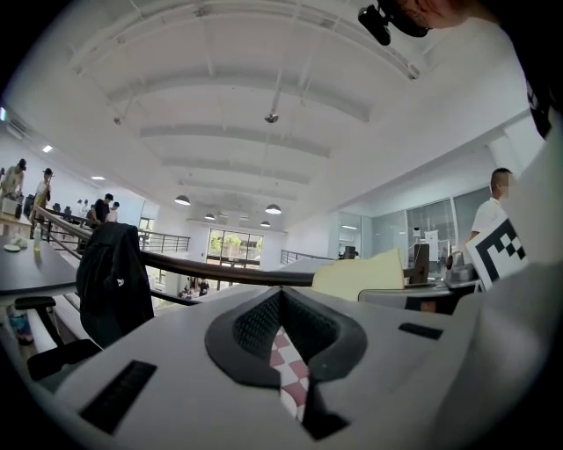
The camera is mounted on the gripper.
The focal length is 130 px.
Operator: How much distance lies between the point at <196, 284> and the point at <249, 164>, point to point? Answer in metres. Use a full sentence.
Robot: The point at <196, 284> and the point at <249, 164> are 6.15 meters apart.
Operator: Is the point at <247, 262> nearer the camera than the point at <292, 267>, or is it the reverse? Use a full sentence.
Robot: Between the point at <247, 262> and the point at <292, 267>, the one closer to the camera is the point at <292, 267>.
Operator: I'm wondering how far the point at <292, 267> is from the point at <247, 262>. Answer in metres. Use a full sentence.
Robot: The point at <247, 262> and the point at <292, 267> sit about 4.53 meters from each other.
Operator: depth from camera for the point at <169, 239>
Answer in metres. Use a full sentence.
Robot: Relative to the camera, the point at <169, 239> sits at a depth of 5.04 meters.
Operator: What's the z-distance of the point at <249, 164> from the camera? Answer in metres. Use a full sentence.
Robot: The point at <249, 164> appears at a camera distance of 3.88 meters.
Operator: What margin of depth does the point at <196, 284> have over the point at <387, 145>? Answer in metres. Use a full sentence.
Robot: The additional distance from the camera to the point at <196, 284>, beyond the point at <387, 145>, is 4.13 meters.
